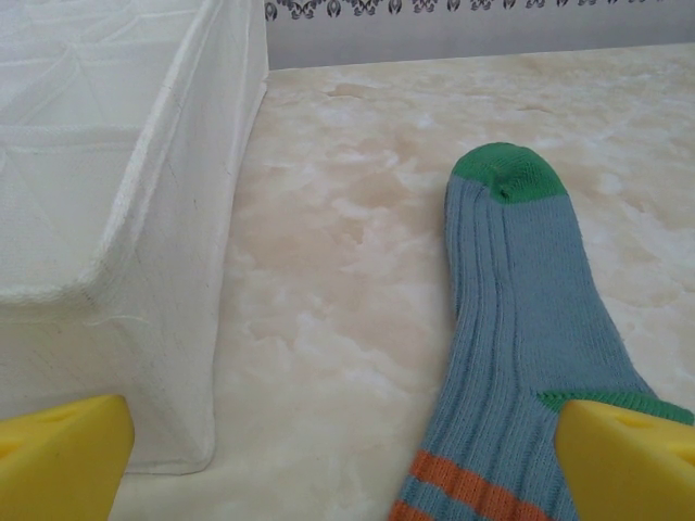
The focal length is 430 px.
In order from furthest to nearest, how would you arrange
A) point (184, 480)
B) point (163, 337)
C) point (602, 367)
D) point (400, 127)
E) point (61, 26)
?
point (400, 127) → point (61, 26) → point (602, 367) → point (184, 480) → point (163, 337)

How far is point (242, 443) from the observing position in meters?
0.16

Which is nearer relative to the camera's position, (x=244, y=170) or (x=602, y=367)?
(x=602, y=367)

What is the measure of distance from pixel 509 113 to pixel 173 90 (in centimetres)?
29.1

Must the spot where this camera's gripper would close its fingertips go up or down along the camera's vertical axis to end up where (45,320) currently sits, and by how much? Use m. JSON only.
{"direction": "up", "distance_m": 0.023}

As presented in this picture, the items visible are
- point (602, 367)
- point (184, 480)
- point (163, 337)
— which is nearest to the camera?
point (163, 337)

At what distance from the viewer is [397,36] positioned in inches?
16.51

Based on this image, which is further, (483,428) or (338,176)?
(338,176)

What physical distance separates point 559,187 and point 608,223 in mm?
41

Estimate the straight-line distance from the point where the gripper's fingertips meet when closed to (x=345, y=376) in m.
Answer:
0.09

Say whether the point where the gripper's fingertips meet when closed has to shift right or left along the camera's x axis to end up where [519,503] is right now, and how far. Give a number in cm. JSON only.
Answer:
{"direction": "right", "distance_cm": 5.6}

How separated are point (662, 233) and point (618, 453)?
8.88 inches

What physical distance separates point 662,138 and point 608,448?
13.38 inches

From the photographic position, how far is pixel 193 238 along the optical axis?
157 mm

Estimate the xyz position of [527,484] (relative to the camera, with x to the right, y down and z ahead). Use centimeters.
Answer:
(6.1, 7.2, 13.8)

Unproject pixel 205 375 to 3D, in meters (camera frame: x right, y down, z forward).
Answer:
(-0.051, 0.042, 0.162)

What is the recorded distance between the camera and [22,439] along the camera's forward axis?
70 millimetres

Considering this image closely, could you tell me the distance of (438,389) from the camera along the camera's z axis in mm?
176

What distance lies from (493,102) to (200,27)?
0.876 feet

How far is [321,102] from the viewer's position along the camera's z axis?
13.96 inches

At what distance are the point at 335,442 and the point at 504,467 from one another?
0.197 feet

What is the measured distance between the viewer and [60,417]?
0.259ft

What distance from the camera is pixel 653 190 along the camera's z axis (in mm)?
275

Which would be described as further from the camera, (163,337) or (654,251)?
(654,251)

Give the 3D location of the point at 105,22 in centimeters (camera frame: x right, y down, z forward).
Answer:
(-14.4, -14.9, 26.0)

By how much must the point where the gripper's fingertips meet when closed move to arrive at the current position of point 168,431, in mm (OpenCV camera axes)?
(-54, 18, 38)

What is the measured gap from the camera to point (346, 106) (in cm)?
35.0
